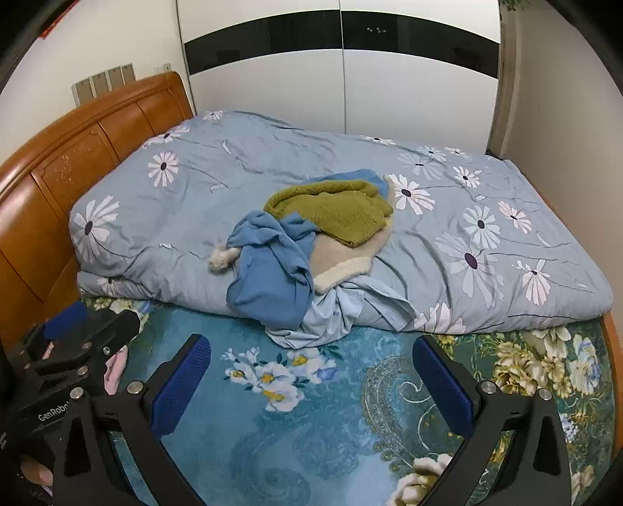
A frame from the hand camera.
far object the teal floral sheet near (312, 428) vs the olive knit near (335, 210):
olive knit
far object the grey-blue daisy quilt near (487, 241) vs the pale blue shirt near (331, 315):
grey-blue daisy quilt
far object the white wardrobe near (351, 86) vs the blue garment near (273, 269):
white wardrobe
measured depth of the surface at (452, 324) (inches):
16.4
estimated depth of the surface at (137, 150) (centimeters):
71.1
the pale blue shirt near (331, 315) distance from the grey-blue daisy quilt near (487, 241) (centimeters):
49.7
